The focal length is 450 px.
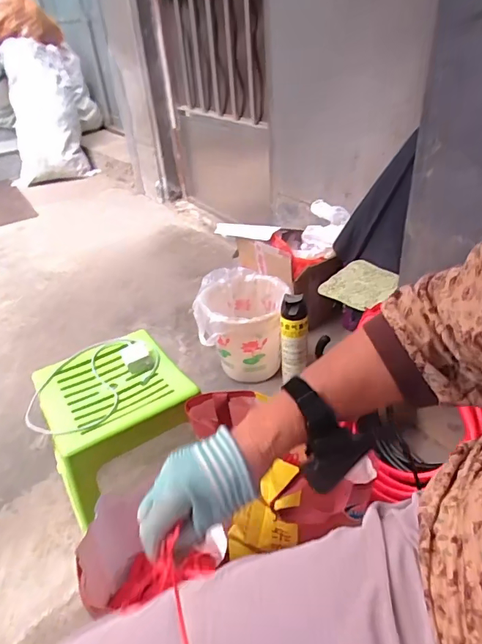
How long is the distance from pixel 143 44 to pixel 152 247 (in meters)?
0.778

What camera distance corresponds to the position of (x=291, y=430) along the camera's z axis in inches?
16.02

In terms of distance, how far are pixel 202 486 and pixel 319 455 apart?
108mm

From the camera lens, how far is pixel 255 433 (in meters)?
0.417

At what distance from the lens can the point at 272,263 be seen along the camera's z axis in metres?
1.299

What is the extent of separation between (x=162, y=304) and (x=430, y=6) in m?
1.103

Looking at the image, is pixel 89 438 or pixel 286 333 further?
pixel 286 333

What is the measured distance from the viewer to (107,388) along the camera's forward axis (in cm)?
85.5

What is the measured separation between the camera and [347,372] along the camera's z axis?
41.7cm

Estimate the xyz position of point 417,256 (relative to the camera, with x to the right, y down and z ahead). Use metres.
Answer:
(0.315, -0.117, 0.802)

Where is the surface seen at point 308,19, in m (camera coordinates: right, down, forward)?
(0.094, -0.420, 0.624)

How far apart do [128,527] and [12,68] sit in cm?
257.7

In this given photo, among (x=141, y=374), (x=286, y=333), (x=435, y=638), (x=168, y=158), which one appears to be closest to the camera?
(x=435, y=638)

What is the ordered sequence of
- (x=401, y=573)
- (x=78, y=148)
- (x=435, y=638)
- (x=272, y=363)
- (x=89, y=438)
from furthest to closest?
(x=78, y=148) → (x=272, y=363) → (x=89, y=438) → (x=401, y=573) → (x=435, y=638)

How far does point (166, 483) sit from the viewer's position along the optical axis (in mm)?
391

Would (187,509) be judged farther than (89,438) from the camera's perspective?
No

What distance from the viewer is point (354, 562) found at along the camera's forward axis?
332 millimetres

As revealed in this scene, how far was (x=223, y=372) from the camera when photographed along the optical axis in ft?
4.062

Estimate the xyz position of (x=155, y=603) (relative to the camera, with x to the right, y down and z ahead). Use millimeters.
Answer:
(-63, 207, 331)

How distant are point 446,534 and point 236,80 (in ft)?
5.844

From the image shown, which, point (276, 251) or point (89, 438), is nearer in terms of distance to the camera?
point (89, 438)

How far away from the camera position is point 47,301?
65.57 inches
